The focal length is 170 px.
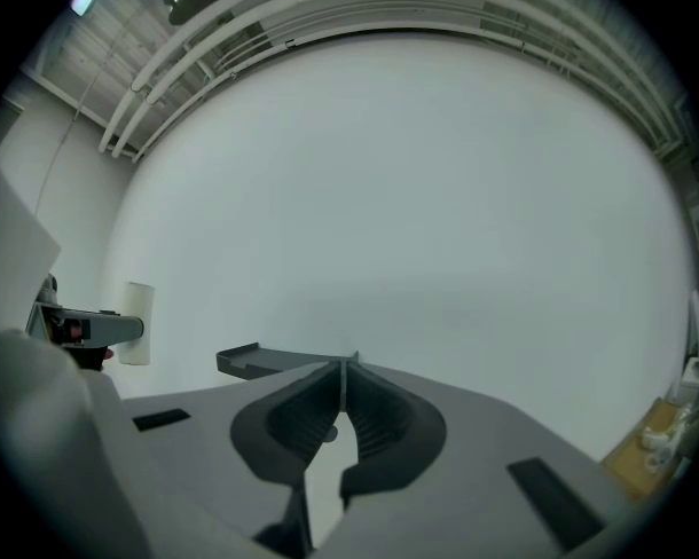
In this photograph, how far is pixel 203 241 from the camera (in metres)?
0.338

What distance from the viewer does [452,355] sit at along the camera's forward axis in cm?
20.5

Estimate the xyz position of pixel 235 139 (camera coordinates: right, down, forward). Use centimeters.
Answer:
(-36.7, -44.9, 40.1)

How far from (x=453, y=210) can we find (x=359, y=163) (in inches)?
7.31

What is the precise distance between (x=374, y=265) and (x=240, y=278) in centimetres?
24.4

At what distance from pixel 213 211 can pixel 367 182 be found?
376 millimetres

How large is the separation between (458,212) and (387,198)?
0.378 ft

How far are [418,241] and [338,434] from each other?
0.321m

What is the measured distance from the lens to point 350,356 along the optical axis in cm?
23.3

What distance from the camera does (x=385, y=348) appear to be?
22.5 centimetres

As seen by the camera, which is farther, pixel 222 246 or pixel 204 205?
pixel 204 205

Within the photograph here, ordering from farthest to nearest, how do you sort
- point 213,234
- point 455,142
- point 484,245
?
point 213,234, point 455,142, point 484,245

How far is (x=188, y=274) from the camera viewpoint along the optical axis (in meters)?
0.334

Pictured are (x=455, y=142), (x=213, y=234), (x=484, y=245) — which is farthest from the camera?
(x=213, y=234)

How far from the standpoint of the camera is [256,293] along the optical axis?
279mm

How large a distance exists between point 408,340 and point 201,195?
0.628 m

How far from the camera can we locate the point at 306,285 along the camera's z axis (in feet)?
0.858

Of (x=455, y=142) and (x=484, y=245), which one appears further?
(x=455, y=142)

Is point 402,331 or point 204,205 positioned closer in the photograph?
point 402,331

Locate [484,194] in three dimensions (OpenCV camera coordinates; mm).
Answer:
(228, -144, 230)

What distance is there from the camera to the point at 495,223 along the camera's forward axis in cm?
22.0

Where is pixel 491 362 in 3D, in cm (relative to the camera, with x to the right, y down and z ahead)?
(20.0, 11.9, 19.1)

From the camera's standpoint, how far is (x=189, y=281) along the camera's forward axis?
0.329 metres
